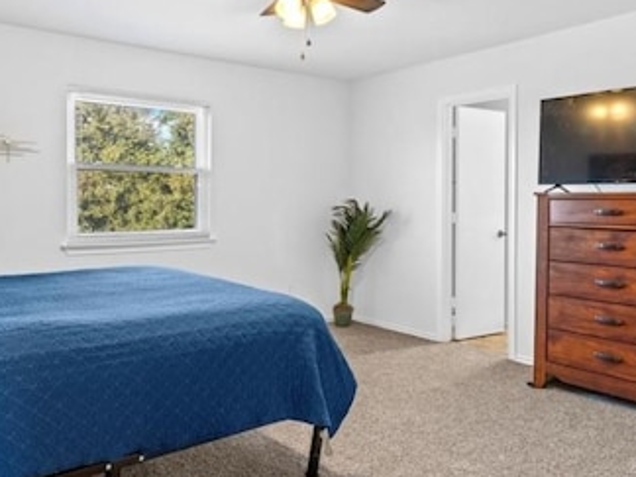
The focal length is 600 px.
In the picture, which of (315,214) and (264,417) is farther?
(315,214)

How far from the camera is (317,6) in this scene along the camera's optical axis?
2816 millimetres

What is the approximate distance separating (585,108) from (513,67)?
871 millimetres

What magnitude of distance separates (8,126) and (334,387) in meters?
2.94

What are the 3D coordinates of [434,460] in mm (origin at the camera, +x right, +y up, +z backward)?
(523, -1008, -2861)

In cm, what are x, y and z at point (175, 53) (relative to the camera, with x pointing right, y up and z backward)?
(-117, 151, -474)

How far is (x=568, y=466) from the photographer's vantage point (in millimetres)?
2855

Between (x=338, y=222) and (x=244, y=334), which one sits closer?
(x=244, y=334)

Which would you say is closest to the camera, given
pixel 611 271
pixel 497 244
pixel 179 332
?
pixel 179 332

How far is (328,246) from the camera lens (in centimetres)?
589

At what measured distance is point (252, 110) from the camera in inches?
207

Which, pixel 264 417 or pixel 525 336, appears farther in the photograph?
pixel 525 336

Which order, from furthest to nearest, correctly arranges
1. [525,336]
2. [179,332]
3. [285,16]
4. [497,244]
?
[497,244], [525,336], [285,16], [179,332]

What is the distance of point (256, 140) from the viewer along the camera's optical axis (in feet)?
17.4

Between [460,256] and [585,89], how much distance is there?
5.76ft

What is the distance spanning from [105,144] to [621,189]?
12.0 feet

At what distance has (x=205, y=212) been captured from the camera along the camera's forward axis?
5037 millimetres

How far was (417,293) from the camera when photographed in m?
5.46

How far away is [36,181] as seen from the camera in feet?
13.5

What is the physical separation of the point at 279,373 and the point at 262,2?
2.26 meters

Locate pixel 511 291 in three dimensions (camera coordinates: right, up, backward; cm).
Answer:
(144, -39, -468)

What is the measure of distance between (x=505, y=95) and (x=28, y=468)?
4.10 meters

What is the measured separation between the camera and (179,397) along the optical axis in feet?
6.89
